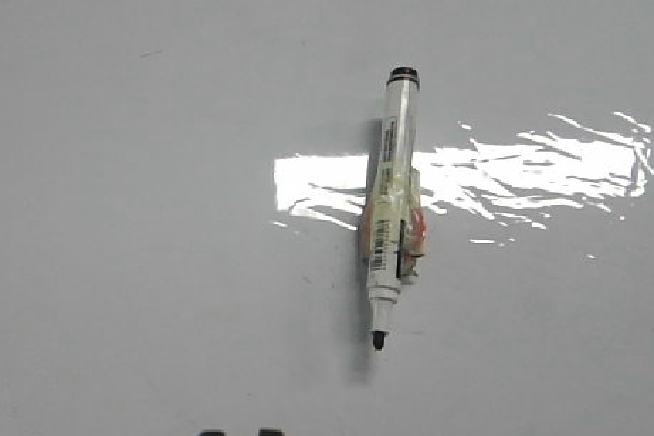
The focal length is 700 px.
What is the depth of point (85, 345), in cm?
31.2
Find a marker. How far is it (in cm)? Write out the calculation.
Location: (392, 218)
Edge pixels: (366, 208), (420, 208)
Span in pixels = 420 − 366 = 54 px
Actual span ≈ 2.5 cm
Distance = focal length × actual span ÷ span in pixels = 700 × 2.5 ÷ 54 = 32.4 cm
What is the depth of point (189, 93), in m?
0.355
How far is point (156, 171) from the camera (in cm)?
34.1
